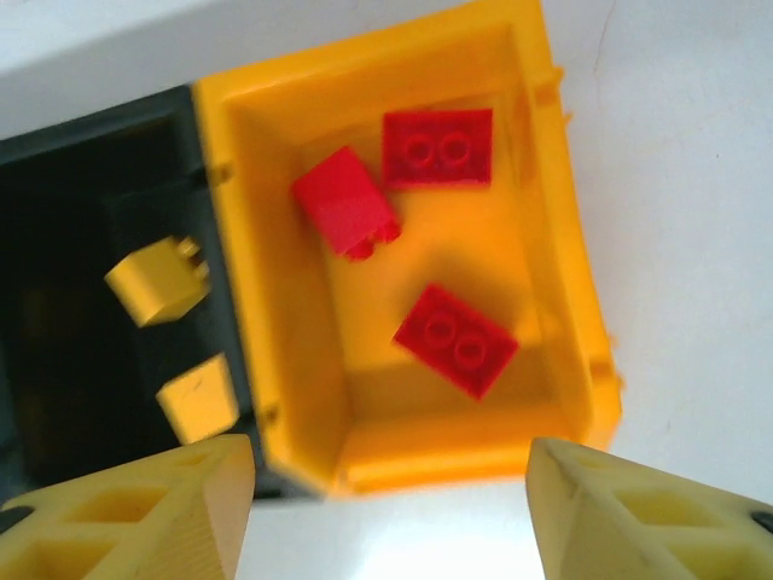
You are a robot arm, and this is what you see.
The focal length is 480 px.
Prompt: If a scanner bar swept this photo starting at its right side, which would it pass over later, the yellow brick at x=157, y=284 or the red lego at x=452, y=337?
[A] the red lego
[B] the yellow brick
Response: B

Prompt: Reading the camera's view from left to right, is the gripper reached before the yellow brick at x=157, y=284?
[A] yes
[B] no
Response: B

